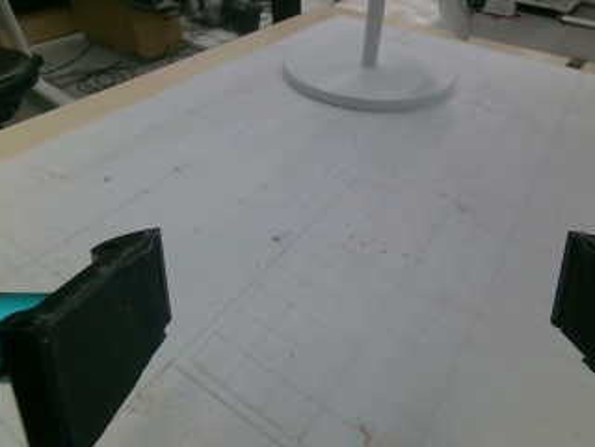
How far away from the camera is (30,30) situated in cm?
213.8

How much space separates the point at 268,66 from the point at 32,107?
1649mm

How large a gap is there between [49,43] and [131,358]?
2.714 metres

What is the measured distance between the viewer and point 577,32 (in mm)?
2736

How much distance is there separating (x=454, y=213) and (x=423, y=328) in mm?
113

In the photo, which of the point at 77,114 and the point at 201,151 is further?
the point at 77,114

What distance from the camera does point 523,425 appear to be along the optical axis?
19.1 cm

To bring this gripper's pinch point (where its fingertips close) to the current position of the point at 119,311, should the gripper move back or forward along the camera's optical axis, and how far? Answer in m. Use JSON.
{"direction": "back", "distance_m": 0.039}

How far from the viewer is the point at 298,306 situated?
0.244 metres

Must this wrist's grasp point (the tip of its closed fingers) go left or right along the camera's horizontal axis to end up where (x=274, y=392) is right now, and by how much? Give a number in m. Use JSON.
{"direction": "left", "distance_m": 0.027}

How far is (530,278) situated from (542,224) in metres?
0.062

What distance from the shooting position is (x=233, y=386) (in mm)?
207

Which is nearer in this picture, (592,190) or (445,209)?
(445,209)

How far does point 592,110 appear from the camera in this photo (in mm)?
442

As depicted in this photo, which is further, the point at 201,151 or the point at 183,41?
the point at 183,41

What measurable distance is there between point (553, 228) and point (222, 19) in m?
2.510

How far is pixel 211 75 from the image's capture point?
1.598 ft

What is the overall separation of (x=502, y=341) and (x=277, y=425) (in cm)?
13.4

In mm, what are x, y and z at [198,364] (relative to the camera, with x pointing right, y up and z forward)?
(-52, -74, 217)

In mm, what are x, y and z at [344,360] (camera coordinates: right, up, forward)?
(26, -74, 218)

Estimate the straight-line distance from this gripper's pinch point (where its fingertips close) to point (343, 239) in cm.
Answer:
17.3

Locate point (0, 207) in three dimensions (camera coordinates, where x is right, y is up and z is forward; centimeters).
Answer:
(-21.9, 1.2, 31.0)

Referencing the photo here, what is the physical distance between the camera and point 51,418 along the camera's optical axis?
0.190 feet

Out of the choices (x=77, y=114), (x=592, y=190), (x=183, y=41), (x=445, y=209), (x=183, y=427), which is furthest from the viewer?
(x=183, y=41)

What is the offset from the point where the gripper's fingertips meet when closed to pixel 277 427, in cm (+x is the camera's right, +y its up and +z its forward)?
(-2.5, -9.0, 8.0)

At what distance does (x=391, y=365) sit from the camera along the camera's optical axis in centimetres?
21.5

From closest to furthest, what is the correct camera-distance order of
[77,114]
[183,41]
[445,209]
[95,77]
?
1. [445,209]
2. [77,114]
3. [95,77]
4. [183,41]
